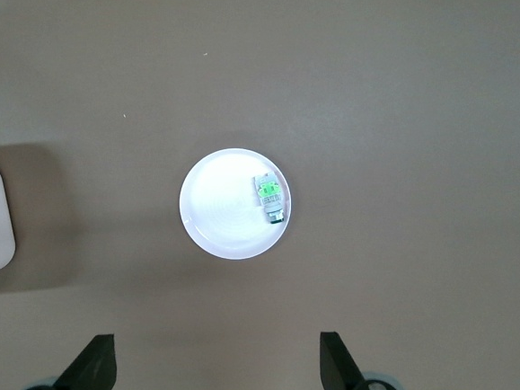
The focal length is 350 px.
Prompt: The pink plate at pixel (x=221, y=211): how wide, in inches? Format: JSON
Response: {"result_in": 7.3}

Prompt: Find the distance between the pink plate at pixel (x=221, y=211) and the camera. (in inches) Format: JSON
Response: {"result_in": 23.1}

